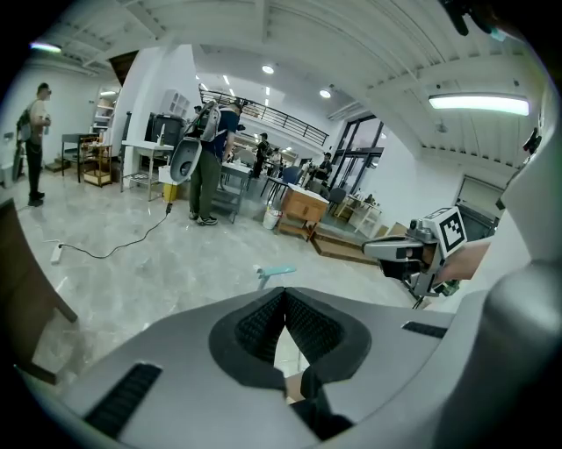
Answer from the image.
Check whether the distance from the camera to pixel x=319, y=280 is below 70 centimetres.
No
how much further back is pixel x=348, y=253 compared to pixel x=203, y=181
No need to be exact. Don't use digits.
Thirty-one centimetres
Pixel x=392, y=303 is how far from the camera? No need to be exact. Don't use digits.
One hundred two centimetres
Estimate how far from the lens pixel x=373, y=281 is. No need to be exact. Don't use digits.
One hundred twenty-six centimetres
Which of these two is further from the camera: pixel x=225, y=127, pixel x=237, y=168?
Pixel x=237, y=168
